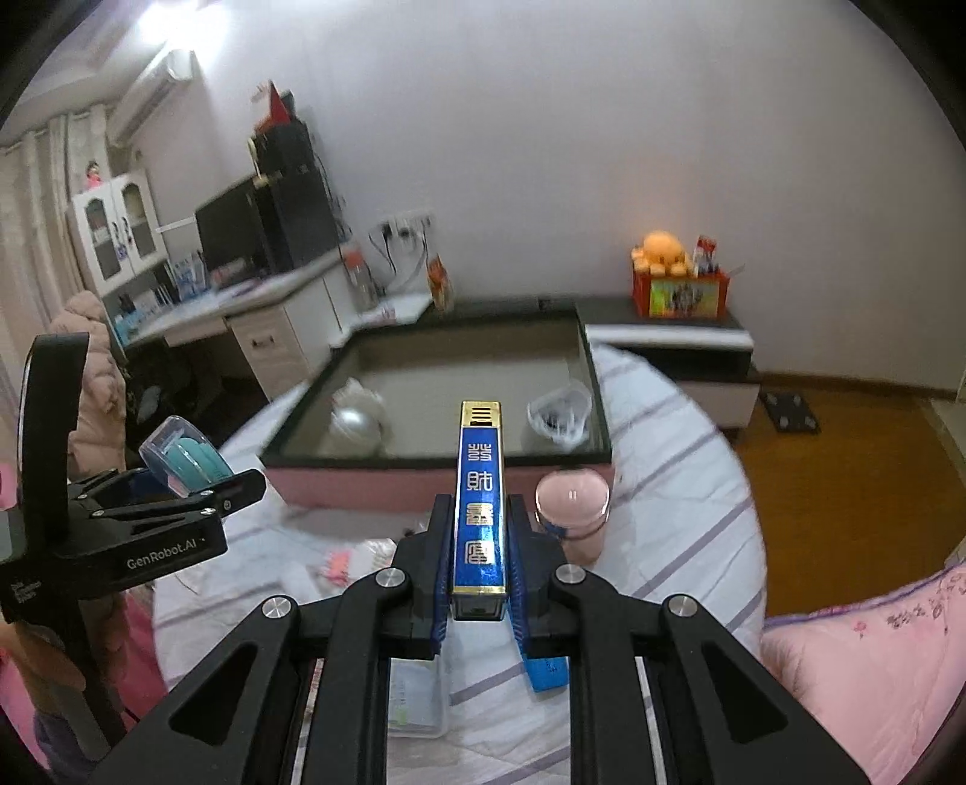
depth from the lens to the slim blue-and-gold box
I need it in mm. 106 mm
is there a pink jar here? Yep
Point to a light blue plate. Light blue plate not found
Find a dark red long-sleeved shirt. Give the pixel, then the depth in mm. Dark red long-sleeved shirt not found
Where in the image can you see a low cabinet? (669, 339)
